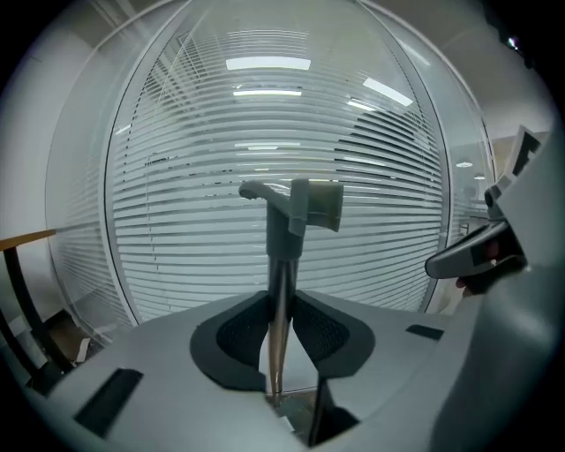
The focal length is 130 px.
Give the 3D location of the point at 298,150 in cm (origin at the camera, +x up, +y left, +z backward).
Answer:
(13.0, -2.9, -21.0)

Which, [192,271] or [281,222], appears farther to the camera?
[192,271]

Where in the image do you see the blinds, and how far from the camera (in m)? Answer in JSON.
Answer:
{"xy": [177, 248], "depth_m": 0.216}

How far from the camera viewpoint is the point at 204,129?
0.186m

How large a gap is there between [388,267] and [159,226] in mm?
531

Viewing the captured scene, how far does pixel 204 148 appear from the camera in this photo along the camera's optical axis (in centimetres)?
19.1

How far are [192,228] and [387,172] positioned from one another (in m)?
0.410

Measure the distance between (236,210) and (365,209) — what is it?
0.247 metres

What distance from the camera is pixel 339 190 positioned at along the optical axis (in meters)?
0.061

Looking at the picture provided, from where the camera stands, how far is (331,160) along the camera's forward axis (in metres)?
0.219

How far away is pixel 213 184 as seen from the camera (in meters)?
0.203

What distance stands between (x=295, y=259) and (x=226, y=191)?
0.180 m

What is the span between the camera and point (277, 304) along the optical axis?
0.089m

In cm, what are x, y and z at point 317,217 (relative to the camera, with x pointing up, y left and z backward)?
(0.4, -1.8, -6.5)

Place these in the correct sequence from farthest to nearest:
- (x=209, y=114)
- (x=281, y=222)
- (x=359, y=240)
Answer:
(x=359, y=240)
(x=209, y=114)
(x=281, y=222)

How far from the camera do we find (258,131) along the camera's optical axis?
0.198 meters

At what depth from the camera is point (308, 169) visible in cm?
22.0

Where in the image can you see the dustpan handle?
(288, 229)

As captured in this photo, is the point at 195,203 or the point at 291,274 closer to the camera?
the point at 291,274
